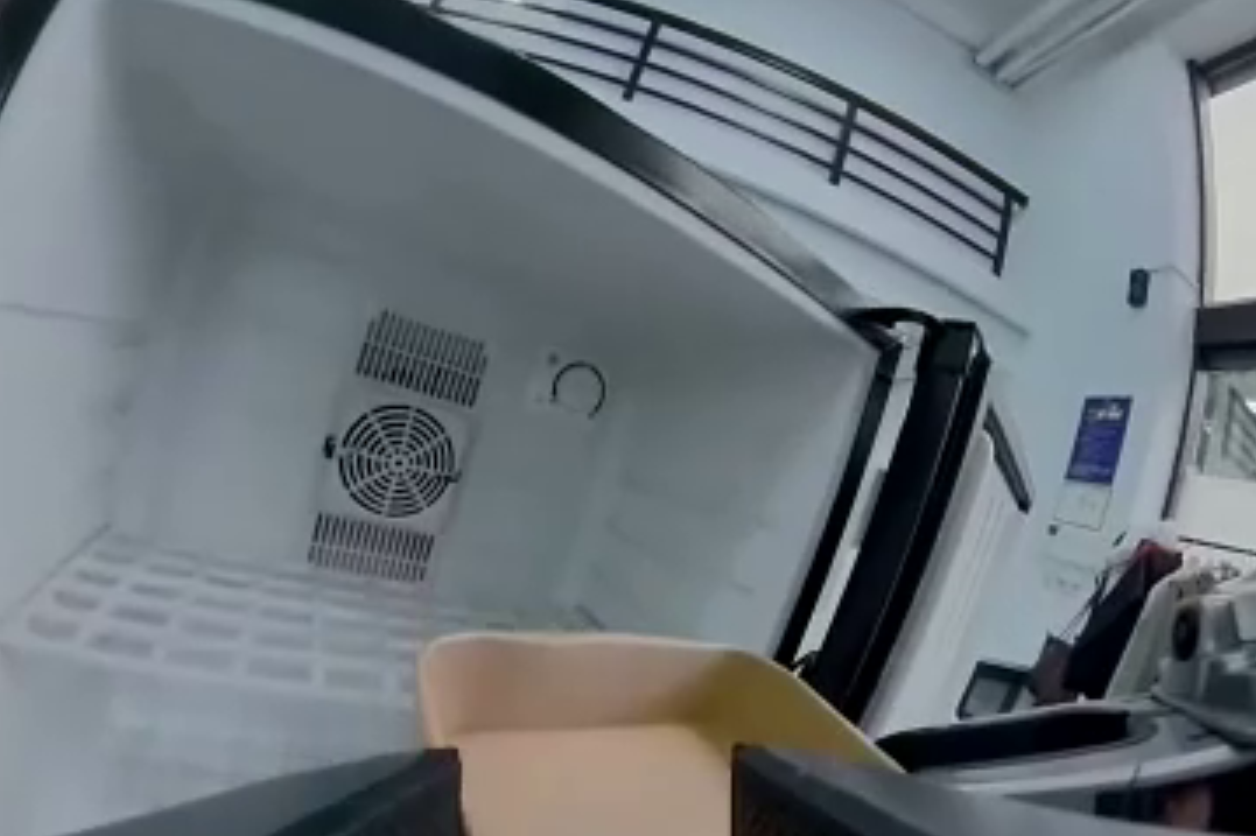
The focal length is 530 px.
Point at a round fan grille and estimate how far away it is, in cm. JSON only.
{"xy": [393, 459], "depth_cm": 35.0}
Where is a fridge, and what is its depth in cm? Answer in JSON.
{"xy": [309, 337], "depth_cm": 31.6}
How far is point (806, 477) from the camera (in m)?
0.28
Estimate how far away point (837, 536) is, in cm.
27.4
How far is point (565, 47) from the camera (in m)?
2.38
